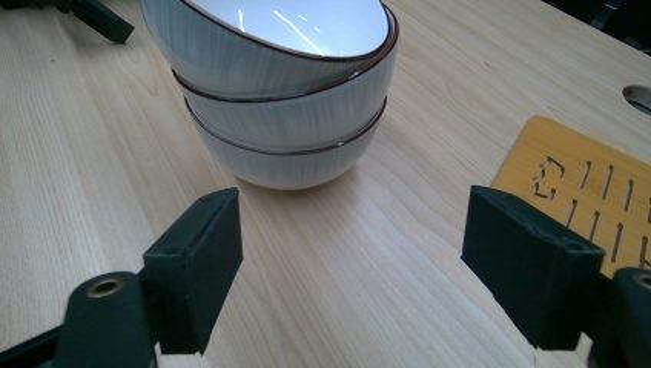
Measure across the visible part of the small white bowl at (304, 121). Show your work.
Real size: about 9.5 cm
Opposite edges: (202, 121), (392, 70)
Apparent size = sqrt((392 - 202)^2 + (121 - 70)^2) = 197 px
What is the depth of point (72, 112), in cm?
25.0
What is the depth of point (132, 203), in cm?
20.9
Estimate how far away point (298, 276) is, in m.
0.189
